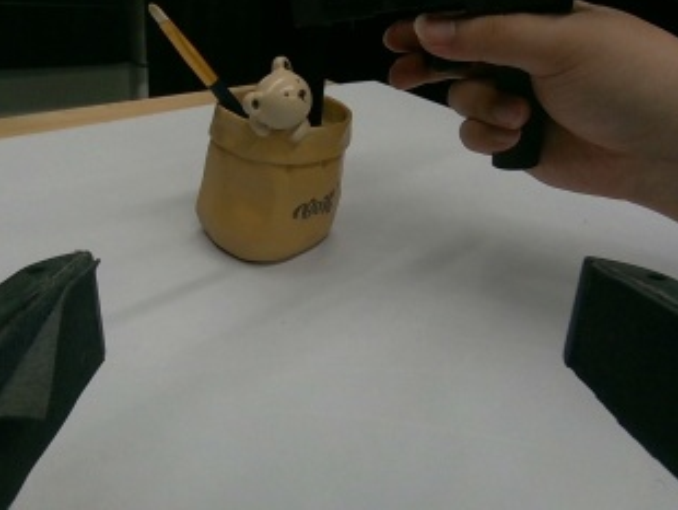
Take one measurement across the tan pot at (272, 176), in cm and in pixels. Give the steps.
Physical size: about 7.6 cm
Edge pixels: (206, 165), (339, 188)
Apparent size = sqrt((339 - 206)^2 + (188 - 165)^2) = 135 px
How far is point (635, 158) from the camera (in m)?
0.220
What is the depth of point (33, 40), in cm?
146.9
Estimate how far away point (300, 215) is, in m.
0.256
